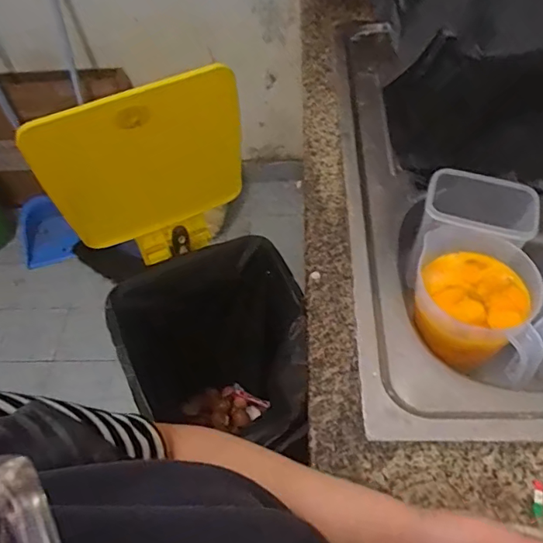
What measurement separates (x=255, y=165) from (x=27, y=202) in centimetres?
84.6

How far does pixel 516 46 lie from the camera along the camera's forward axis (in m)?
0.616

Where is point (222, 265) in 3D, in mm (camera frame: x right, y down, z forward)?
(-95, -11, 985)

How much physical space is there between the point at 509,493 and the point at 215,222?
1495mm

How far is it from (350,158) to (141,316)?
497 millimetres

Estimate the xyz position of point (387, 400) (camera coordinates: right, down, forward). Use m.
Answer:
(0.136, 0.151, 0.599)

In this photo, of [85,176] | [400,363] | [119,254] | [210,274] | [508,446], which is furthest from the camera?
[119,254]

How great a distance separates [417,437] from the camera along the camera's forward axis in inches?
22.38

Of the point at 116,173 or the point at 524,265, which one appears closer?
the point at 524,265

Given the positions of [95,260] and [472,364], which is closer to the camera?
[472,364]

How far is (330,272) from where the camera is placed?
2.327 feet

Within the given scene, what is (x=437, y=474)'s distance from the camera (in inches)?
21.37

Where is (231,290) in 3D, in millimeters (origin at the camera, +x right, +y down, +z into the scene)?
(-81, 38, 1030)

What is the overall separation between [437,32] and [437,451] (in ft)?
1.617

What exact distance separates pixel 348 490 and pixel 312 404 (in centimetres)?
19.8

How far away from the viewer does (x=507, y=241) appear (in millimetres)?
688

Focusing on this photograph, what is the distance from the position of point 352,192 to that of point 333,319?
236 millimetres

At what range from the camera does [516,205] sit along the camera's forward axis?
77.4cm

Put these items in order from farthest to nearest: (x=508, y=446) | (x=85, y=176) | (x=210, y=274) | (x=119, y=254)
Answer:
1. (x=119, y=254)
2. (x=210, y=274)
3. (x=85, y=176)
4. (x=508, y=446)

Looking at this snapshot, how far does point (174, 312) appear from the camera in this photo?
1.027 metres

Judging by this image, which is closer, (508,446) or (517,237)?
(508,446)

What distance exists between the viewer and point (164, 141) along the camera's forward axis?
2.525ft

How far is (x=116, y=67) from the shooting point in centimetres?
158.1
